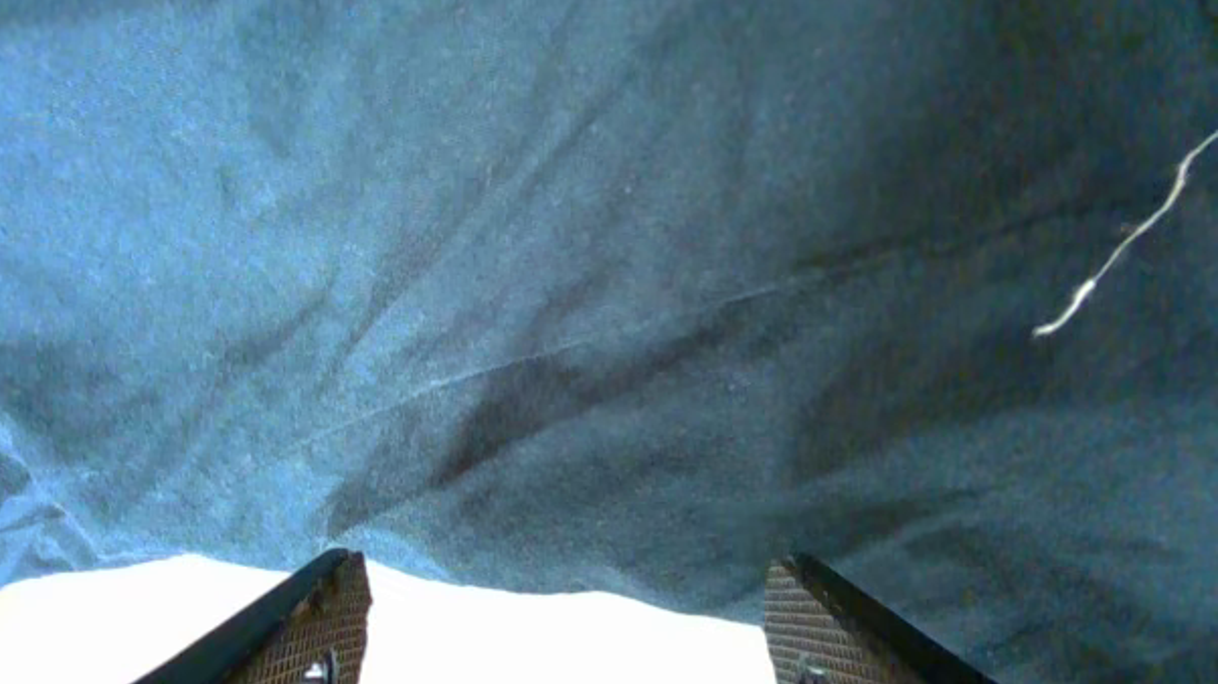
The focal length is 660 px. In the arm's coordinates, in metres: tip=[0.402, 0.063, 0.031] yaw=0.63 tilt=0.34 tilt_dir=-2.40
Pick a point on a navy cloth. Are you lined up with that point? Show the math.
Navy cloth: at (527, 288)
Spot straight below the gripper: (628, 449)
Gap right in the picture ≈ -0.021 m
Gap up in the picture ≈ 0.029 m
Picture right, in the arm's axes = (cos(yaw), sin(yaw)) = (cos(0.63), sin(0.63)) = (0.808, 0.589)
Picture up, in the arm's axes = (-sin(yaw), cos(yaw)) = (-0.589, 0.808)
Move = gap right × picture right + gap up × picture up = -0.021 × (0.808, 0.589) + 0.029 × (-0.589, 0.808) = (-0.034, 0.011) m
Target = tip + move = (0.402, 0.063) + (-0.034, 0.011) = (0.368, 0.074) m
Distance to move = √((-0.034)² + 0.011²) = 0.036 m
Lined up (within 0.02 m)? 0.036 ≥ 0.02, so no
